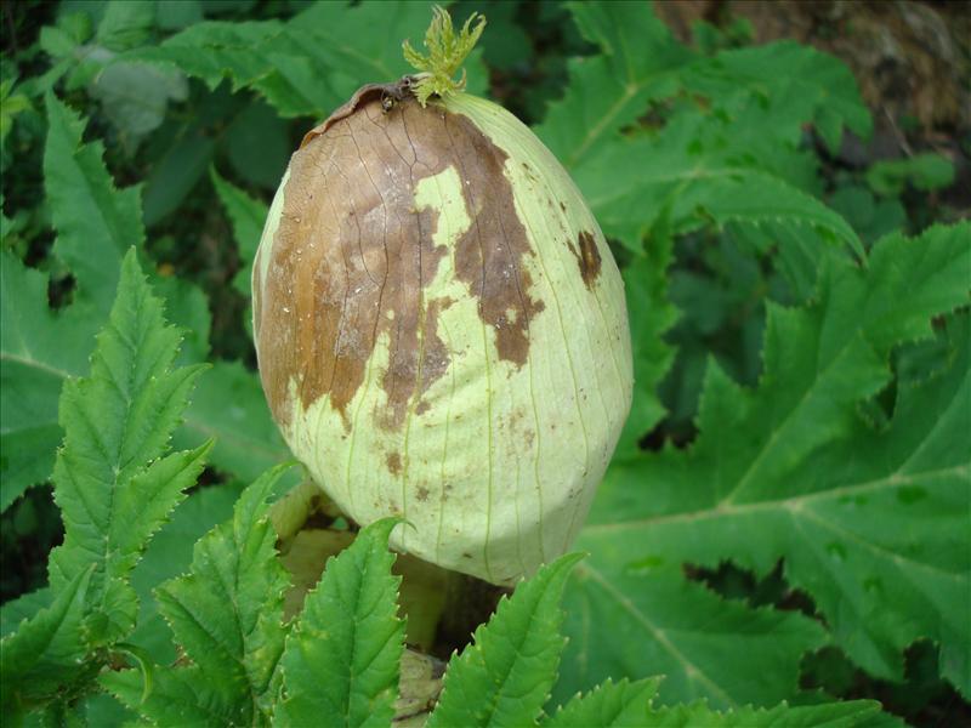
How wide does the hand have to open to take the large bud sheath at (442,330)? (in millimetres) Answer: I'd estimate 102 mm.
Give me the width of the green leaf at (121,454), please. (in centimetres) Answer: I'd put it at 3.9 cm.
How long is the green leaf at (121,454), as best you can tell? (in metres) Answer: It measures roughly 0.110 m.
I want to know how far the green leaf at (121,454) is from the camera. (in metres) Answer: Roughly 0.417 m.
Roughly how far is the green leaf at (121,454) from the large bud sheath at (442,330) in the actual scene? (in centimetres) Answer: I get 9.9 cm.
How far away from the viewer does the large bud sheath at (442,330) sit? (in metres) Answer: Looks like 0.396 m.
